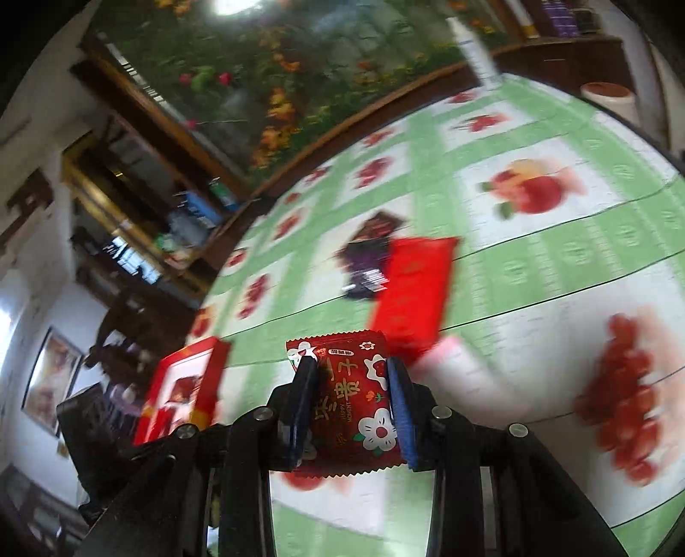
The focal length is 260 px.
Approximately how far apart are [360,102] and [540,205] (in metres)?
1.248

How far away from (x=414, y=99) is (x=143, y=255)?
252.6 cm

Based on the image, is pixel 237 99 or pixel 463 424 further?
pixel 237 99

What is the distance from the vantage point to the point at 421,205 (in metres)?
0.266

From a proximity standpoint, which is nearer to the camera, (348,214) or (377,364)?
(377,364)

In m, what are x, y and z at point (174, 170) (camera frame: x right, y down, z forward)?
(-1.163, -0.821, 1.316)

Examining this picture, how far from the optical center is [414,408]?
0.261 feet

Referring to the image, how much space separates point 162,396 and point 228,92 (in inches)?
57.20

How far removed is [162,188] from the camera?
200.4 centimetres

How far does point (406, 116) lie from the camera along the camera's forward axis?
20.16 inches

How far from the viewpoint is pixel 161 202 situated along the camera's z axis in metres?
1.864

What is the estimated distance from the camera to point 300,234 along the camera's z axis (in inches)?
17.00

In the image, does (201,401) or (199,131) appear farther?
(199,131)

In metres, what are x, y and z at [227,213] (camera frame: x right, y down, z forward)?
(-0.835, -0.555, 1.606)

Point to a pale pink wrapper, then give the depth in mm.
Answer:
[445, 353], 154 mm

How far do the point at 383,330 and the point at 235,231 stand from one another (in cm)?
162.3

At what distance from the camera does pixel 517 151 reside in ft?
0.700

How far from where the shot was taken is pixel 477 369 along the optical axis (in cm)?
13.5
